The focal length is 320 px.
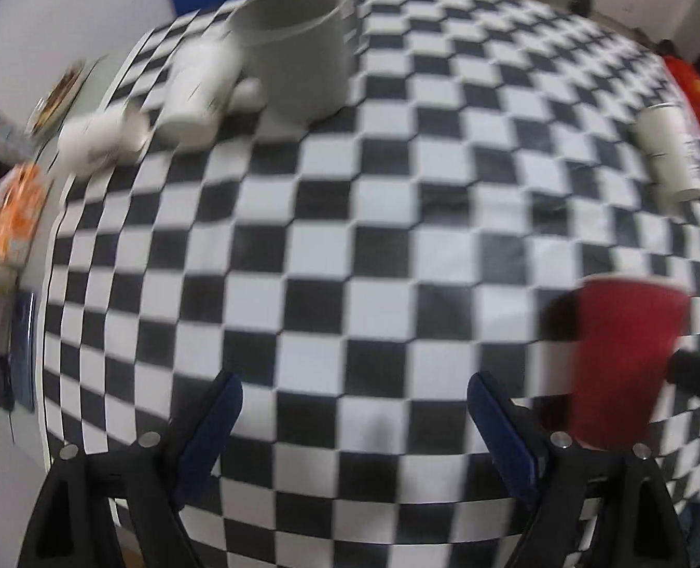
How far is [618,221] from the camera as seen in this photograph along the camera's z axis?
21.4cm

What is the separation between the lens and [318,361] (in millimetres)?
220

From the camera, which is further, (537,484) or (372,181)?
(372,181)

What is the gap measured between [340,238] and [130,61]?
501 mm

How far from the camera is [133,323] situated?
24.1 centimetres

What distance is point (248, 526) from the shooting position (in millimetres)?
198

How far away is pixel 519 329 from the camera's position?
0.210 meters

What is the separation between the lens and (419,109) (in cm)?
25.3

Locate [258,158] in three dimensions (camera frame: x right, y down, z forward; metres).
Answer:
(-0.081, -0.110, 0.257)

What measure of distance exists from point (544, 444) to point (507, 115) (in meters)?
0.285

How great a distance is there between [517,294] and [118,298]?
13.72 inches

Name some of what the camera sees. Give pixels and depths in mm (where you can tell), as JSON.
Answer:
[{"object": "grey mug", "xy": [294, 53], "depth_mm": 181}, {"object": "checkered table", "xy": [351, 245], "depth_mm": 234}, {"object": "red paper cup", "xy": [621, 364]}]

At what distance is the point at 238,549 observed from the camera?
193 millimetres

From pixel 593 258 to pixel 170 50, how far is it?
0.585m

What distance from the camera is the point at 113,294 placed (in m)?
0.249

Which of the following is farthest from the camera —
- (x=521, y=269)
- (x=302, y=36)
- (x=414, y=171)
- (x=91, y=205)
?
(x=91, y=205)

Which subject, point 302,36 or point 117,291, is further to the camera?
point 117,291

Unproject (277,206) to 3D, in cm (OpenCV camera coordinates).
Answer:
(-5.8, -6.3, 24.6)
